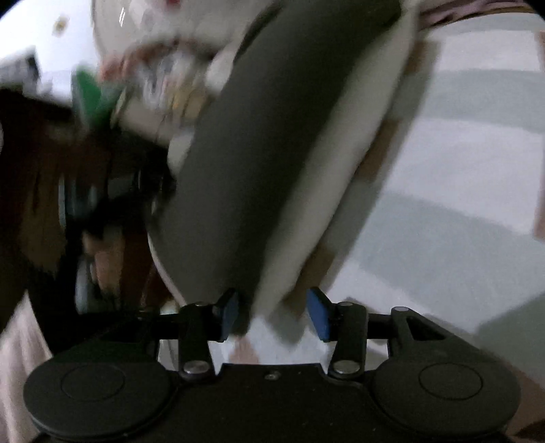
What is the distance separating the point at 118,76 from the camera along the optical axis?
0.494 m

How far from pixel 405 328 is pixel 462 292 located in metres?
0.079

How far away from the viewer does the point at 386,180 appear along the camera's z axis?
0.194m

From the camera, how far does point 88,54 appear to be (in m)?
0.650

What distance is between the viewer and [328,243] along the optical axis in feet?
0.751

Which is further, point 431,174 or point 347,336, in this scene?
point 431,174

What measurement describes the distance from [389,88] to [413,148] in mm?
57

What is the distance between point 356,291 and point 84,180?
0.559 meters

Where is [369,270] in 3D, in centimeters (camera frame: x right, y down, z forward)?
(7.6, 2.8, 18.2)

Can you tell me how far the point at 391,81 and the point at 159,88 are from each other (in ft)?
1.798

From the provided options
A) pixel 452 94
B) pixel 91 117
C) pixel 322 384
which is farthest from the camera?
pixel 91 117

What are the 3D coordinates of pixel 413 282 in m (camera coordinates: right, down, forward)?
(0.094, 0.032, 0.146)

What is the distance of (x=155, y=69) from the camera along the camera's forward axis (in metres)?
0.481

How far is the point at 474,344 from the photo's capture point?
3.71 inches

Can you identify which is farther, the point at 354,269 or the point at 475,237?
the point at 354,269

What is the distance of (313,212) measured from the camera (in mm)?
194

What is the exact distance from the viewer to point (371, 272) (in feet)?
0.586

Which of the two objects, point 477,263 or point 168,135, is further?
point 168,135

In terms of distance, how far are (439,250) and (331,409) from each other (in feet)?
0.447

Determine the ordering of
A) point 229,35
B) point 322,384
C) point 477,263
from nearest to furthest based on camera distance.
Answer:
point 322,384 < point 477,263 < point 229,35

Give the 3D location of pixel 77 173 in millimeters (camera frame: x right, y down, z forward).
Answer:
(-422, -134, 428)

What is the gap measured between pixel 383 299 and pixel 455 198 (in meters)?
0.086

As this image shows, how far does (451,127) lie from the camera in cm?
14.7
